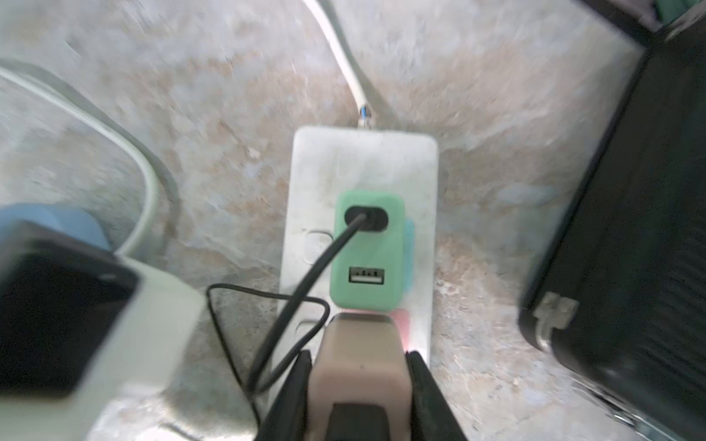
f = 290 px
Question: Checking: how far is point (346, 393) from my camera right now, in centimeters? Leave out the unit.
Answer: 7.4

Question: What depth would a depth sensor at the camera report for point (671, 61), in centimeters? Leave out the unit.
Answer: 15.6

Question: What's the z-distance of point (613, 201) from the camera, in centimeters? Leave out the unit.
Answer: 14.4

Question: What's the length of the vector from point (613, 201) to point (119, 237), in centimeters? Leave out the unit.
Answer: 27.0

Question: Could you tell me how far apart point (346, 393) and point (671, 61) really are, in centimeters? Leave out the unit.
Answer: 22.9

